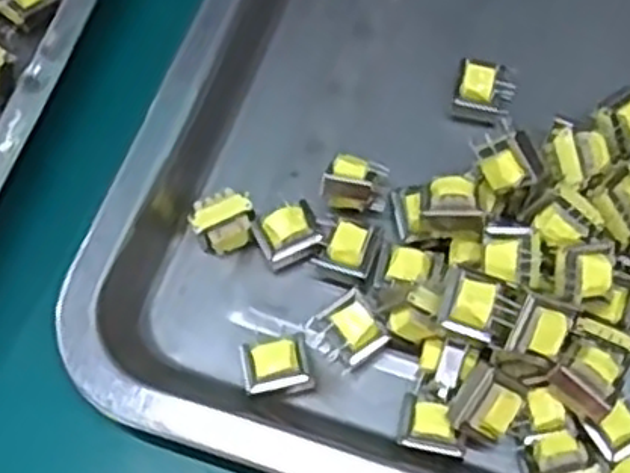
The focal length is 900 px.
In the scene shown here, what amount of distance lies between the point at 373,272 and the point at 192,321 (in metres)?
0.061

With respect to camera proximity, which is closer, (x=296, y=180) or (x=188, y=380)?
(x=188, y=380)

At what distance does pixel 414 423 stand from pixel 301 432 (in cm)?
3.6

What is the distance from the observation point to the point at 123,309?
0.952ft

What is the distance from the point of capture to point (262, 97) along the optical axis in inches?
12.58

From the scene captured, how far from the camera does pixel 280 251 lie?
0.288m

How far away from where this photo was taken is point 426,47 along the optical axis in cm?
33.1

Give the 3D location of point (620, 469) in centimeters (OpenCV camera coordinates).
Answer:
(8.7, 6.7, 25.1)

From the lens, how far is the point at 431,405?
263 mm

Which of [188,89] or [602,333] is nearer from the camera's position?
[602,333]

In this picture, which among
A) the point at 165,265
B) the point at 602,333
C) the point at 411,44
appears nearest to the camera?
the point at 602,333

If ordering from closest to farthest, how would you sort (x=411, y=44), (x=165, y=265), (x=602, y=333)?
(x=602, y=333) < (x=165, y=265) < (x=411, y=44)

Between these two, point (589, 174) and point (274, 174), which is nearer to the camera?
point (589, 174)

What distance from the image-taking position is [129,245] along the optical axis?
0.295 meters

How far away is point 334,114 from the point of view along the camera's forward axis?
31.8 cm

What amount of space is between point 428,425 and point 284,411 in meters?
0.046

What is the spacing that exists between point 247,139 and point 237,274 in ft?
0.158

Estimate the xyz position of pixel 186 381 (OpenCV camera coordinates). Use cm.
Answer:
(-3.9, 4.4, 28.0)

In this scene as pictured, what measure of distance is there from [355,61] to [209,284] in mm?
96

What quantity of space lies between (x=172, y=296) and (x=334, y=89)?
0.092 meters

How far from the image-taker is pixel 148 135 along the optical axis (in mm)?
305

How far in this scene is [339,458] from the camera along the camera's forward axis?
0.875 feet

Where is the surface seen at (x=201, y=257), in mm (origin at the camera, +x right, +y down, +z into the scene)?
(-37, 7, 303)
